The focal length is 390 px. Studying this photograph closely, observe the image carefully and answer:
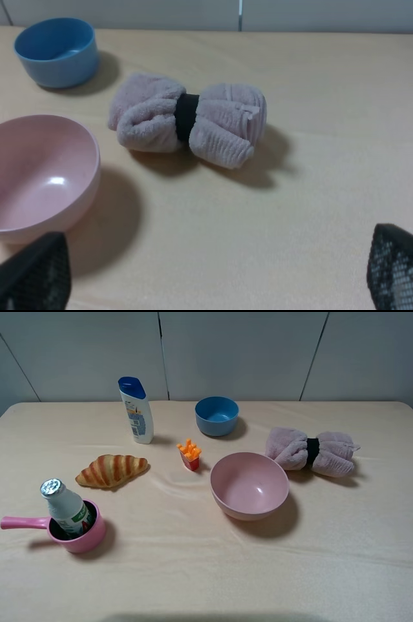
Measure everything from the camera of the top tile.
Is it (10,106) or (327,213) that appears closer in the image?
(327,213)

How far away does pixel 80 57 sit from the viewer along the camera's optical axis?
1.823 ft

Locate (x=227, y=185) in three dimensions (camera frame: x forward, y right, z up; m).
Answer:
(0.453, 0.023, -0.035)

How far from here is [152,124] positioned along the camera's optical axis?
1.395 feet

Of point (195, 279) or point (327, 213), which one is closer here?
point (195, 279)

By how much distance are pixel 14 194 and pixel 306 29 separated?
0.512 metres

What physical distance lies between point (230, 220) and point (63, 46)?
1.340 ft

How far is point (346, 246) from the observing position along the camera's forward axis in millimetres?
397

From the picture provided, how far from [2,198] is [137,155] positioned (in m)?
0.154

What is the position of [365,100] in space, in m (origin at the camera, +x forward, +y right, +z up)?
(0.542, 0.216, 0.075)

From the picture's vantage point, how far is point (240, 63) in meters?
0.616

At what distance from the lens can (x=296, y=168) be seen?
46.7 cm

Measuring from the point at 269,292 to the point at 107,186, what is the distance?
0.217 meters

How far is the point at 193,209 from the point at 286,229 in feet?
0.336

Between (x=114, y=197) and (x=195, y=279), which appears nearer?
(x=195, y=279)

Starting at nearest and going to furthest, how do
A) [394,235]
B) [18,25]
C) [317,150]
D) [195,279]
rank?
1. [394,235]
2. [195,279]
3. [317,150]
4. [18,25]

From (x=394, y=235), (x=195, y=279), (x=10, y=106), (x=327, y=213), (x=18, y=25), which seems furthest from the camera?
(x=18, y=25)

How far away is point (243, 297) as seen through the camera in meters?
0.365

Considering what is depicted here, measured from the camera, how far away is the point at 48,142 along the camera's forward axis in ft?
1.466

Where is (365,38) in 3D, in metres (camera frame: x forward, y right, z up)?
(0.646, 0.255, 0.191)

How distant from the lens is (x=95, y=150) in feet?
1.356

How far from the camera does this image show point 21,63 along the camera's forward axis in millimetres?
586

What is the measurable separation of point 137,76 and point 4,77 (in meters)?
0.271
